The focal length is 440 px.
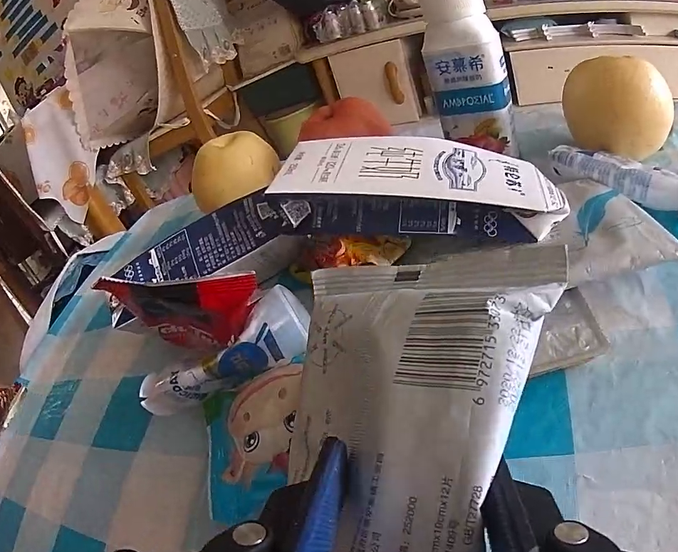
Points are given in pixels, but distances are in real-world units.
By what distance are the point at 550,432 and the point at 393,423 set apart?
0.262ft

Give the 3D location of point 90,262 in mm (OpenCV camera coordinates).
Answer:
(-318, -28, 496)

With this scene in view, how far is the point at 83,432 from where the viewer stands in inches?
10.00

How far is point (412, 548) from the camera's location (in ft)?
0.28

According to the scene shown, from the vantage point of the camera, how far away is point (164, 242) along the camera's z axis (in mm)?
252

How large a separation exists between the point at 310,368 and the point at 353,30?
4.464 feet

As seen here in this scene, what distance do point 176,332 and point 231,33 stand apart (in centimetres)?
150.9

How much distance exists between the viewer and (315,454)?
4.64 inches

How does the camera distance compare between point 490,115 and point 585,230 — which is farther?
point 490,115

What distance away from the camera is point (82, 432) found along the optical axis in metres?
0.26

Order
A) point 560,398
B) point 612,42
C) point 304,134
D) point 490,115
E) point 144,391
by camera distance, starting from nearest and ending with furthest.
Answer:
point 560,398
point 144,391
point 490,115
point 304,134
point 612,42

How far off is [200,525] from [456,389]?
144 millimetres

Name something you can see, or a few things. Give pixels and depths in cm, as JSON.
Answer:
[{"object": "grey wipes packet", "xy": [413, 409], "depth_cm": 9.9}, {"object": "white wrapped roll", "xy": [623, 177], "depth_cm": 19.6}, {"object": "crushed white tube", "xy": [228, 359], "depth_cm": 18.4}, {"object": "white yoghurt bottle", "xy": [466, 68], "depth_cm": 24.5}]

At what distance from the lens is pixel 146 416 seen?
9.44 inches

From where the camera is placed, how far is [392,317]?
0.11m

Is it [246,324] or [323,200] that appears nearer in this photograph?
[246,324]

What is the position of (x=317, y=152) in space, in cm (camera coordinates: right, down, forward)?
(-1.3, -6.6, 22.9)

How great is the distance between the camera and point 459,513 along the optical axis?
8.3cm
